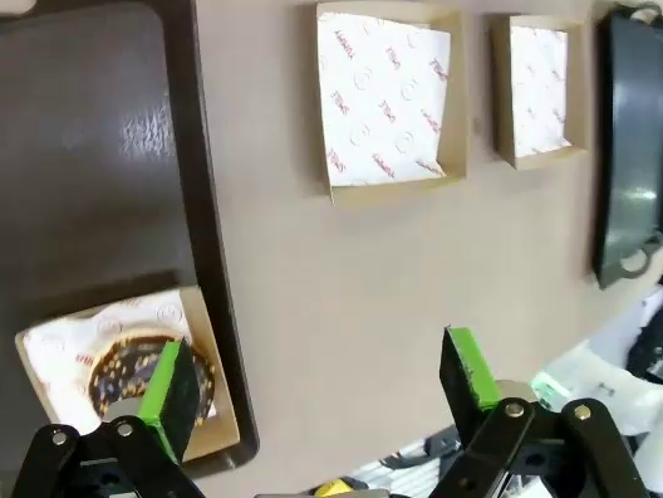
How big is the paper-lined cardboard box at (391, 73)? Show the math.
True size ~ 15.3 cm
Edge pixels: (387, 1), (399, 196)
Size in the image = sqrt((399 - 387)**2 + (196 - 1)**2) = 195 px
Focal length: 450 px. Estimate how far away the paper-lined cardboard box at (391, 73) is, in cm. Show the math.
Depth = focal length * true size / size in the image = 450 * 15.3 / 195 = 35.3 cm
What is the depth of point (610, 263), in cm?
56.5
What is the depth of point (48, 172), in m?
0.256
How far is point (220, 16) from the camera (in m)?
0.286
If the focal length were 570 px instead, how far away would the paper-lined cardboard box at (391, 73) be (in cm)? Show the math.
Depth = focal length * true size / size in the image = 570 * 15.3 / 195 = 44.7 cm
